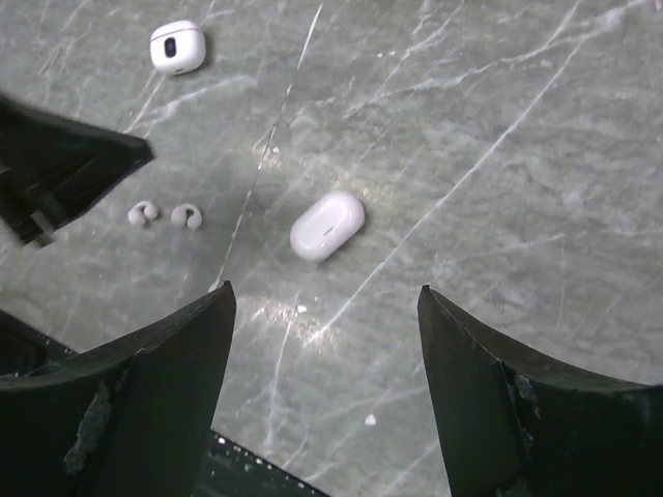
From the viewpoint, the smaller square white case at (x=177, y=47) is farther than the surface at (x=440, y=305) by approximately 25.0 centimeters.
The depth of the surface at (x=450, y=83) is 33.1 centimeters.
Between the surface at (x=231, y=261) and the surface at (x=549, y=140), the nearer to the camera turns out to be the surface at (x=549, y=140).
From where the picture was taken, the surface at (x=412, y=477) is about 31.9 centimeters away.
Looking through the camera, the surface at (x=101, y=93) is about 41.7 centimeters away.
